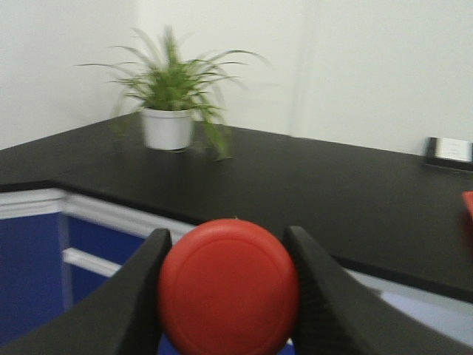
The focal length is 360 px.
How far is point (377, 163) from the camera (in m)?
1.06
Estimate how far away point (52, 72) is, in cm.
120.3
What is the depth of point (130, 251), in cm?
90.2
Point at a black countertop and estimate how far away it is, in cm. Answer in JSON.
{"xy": [311, 186], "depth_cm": 90.5}
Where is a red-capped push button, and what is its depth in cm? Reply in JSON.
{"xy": [227, 288], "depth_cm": 8.9}
